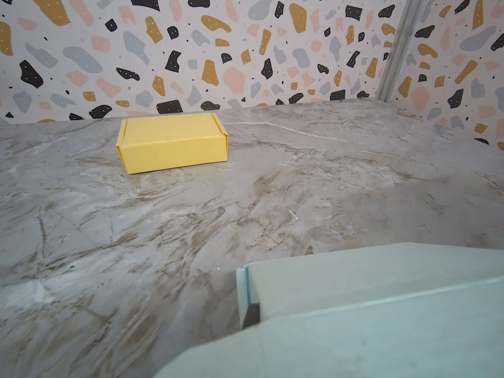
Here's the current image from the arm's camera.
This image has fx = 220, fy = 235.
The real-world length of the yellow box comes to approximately 15.2 cm.
